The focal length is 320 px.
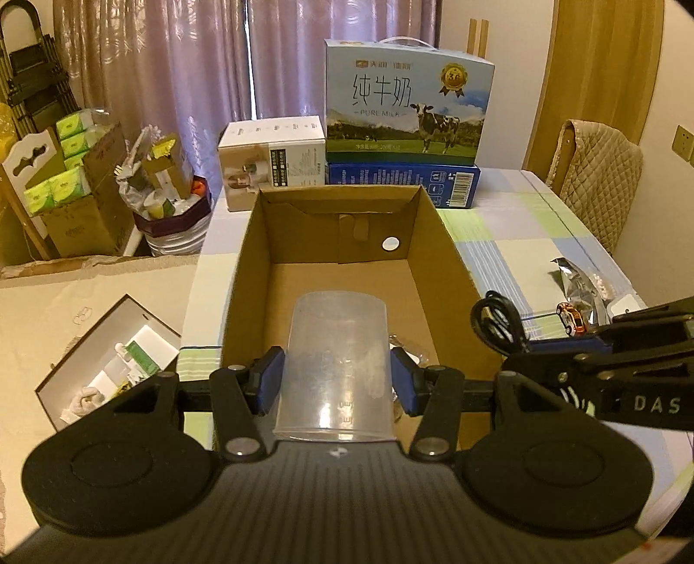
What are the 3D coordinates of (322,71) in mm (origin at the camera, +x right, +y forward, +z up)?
(-85, 1242, 919)

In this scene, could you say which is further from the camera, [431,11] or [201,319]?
[431,11]

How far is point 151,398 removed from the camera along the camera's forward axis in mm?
77

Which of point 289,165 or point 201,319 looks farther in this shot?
point 289,165

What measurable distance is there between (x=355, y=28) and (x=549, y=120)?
94.3 cm

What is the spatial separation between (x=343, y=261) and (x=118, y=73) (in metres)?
1.55

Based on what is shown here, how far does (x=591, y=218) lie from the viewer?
2.581 ft

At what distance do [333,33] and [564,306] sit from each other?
1.36 metres

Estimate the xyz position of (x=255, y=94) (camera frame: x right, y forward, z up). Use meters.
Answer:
(-0.388, 1.277, 0.829)

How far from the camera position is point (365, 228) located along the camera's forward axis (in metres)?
0.44

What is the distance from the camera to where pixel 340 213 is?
41.8cm

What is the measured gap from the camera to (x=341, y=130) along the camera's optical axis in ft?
1.58

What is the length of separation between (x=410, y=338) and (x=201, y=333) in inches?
10.42

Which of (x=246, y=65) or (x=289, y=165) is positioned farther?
(x=246, y=65)

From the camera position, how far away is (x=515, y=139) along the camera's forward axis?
2.557 feet

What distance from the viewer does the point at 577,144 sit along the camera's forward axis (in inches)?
24.80

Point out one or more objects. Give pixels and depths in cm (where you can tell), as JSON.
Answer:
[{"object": "clear plastic measuring cup", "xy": [335, 365]}, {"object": "blue box", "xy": [403, 179]}, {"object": "coiled black cable", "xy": [498, 322]}, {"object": "milk carton box", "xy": [408, 100], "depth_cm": 44.9}, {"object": "open cardboard box", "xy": [429, 242], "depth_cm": 38.9}, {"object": "toy car", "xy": [572, 319], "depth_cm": 38.8}]

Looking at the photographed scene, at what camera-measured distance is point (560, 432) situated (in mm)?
55
